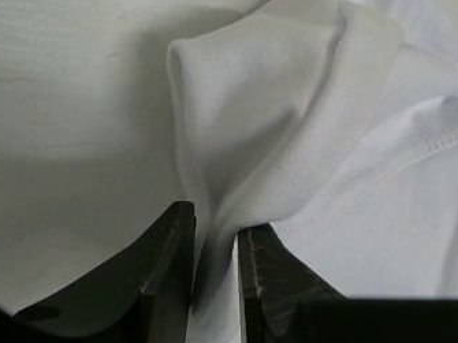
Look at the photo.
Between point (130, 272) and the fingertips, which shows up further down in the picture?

point (130, 272)

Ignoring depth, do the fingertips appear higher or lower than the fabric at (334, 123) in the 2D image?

lower

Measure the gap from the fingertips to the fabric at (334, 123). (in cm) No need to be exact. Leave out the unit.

4

